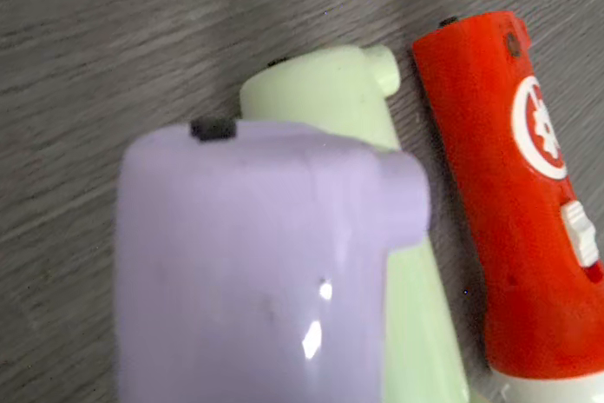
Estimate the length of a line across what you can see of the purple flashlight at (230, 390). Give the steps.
Physical size ≈ 3.2 cm
Endpoints: (116, 389), (382, 393)
Apparent size = √((382 − 116)² + (393 − 389)²) = 266 px
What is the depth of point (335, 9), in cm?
18.9
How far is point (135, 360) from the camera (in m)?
0.067
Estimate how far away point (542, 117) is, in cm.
18.9
